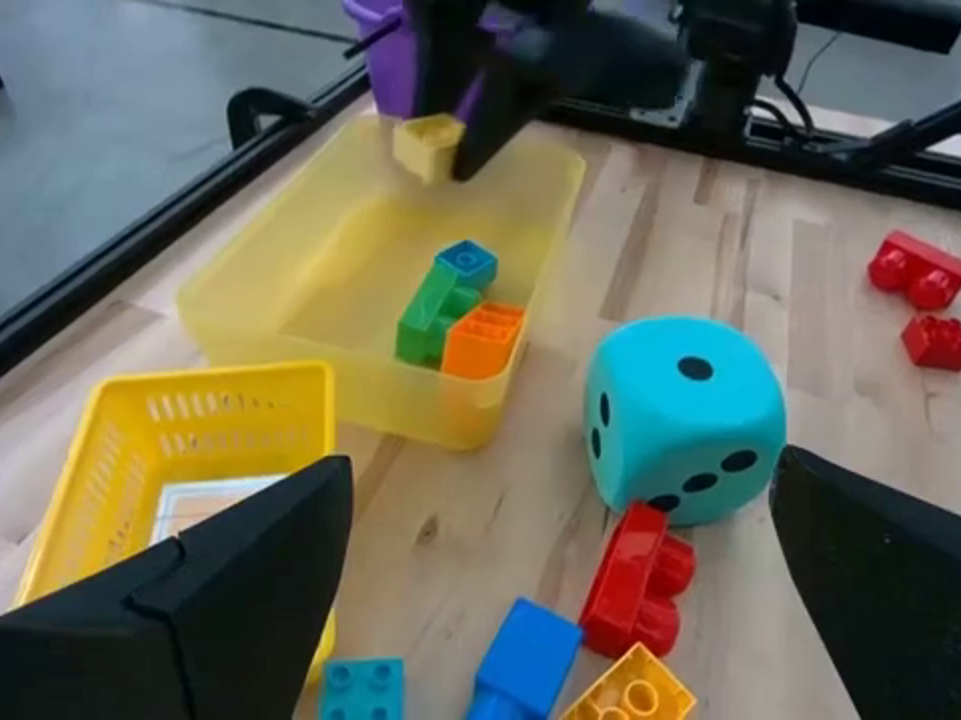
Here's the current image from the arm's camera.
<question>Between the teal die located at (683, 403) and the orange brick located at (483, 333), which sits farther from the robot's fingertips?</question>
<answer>orange brick</answer>
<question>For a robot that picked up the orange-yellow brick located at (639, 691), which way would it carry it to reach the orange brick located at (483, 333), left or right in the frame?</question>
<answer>left</answer>
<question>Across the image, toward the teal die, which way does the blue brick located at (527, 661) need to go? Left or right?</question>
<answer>right</answer>
